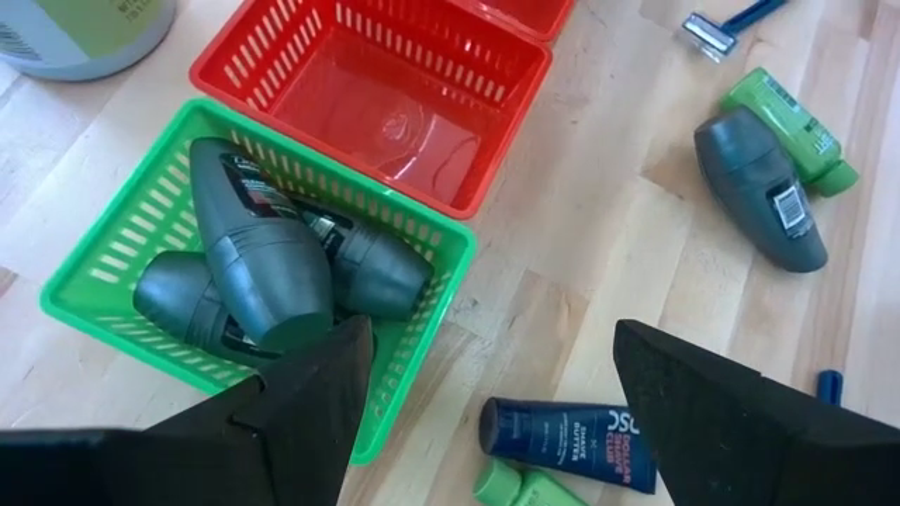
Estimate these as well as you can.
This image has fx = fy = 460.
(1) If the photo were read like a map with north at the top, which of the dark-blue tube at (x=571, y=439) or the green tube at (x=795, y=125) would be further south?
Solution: the dark-blue tube
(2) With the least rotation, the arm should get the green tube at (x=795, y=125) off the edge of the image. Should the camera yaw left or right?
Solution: left
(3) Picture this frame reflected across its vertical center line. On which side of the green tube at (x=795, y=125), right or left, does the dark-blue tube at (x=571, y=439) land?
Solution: right
